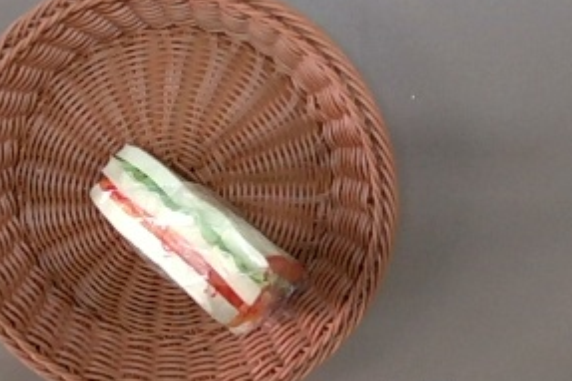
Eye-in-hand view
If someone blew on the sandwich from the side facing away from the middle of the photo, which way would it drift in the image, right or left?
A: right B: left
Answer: A
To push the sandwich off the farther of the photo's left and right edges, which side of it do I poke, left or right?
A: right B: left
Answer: B
